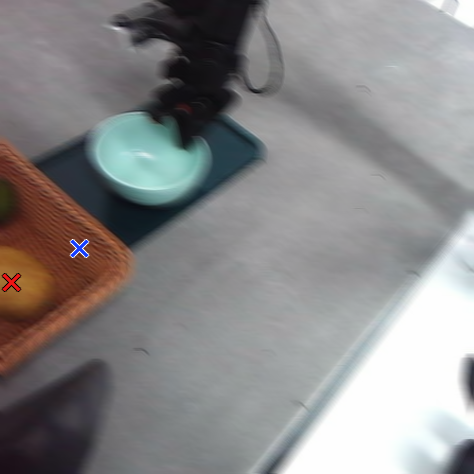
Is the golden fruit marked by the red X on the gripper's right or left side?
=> Left.
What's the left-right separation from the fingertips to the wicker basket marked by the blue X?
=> Left by 20.4cm.
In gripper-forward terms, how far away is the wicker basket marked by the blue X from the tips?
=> 33.5cm.
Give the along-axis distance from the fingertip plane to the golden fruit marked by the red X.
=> 27.5cm.
